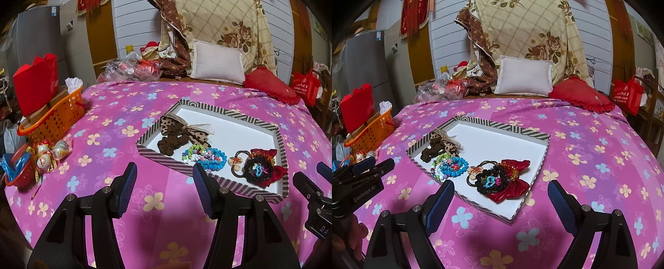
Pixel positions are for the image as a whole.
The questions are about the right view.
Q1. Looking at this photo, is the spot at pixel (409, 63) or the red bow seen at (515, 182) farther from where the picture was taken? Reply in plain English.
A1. The spot at pixel (409, 63).

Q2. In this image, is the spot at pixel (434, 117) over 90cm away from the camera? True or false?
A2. False.

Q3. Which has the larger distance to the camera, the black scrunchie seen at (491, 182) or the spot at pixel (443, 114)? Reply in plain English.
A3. The spot at pixel (443, 114), it's more distant.

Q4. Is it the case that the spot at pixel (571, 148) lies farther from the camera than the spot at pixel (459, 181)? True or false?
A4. True.

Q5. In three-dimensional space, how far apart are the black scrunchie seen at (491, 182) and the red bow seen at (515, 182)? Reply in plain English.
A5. That's roughly 4.1cm.

